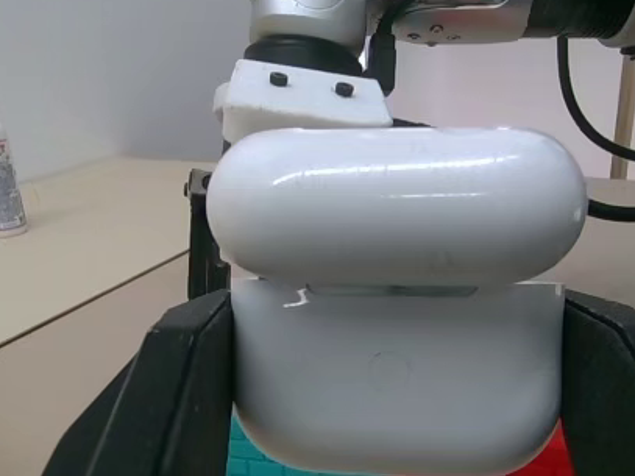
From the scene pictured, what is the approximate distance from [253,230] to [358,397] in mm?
29

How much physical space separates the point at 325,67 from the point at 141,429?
17.5 cm

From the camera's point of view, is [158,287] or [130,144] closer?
[158,287]

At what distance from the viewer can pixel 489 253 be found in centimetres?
7.7

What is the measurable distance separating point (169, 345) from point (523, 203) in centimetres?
4.8

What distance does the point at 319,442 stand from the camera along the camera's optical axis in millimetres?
89

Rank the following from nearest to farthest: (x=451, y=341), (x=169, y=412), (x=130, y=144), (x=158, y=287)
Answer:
(x=169, y=412) < (x=451, y=341) < (x=158, y=287) < (x=130, y=144)

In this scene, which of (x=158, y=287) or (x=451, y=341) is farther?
(x=158, y=287)

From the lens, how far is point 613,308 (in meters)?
0.084

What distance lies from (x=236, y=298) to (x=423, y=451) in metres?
0.036

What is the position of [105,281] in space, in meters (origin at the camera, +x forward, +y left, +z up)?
(0.453, 0.157, -0.033)

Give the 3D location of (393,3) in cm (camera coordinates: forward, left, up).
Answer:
(23.2, -2.8, 8.7)

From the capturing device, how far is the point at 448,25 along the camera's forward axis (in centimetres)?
24.9

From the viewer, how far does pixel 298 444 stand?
90mm

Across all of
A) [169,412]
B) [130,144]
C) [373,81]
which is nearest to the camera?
[169,412]

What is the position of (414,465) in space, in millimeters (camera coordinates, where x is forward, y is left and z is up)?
(88, -14, -34)

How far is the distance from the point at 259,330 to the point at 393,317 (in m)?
0.020

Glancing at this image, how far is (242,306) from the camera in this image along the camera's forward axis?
0.302ft

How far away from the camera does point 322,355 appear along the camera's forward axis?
0.089m

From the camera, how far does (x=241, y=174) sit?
81 mm

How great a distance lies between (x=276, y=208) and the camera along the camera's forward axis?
0.079m

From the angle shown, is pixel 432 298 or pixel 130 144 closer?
pixel 432 298
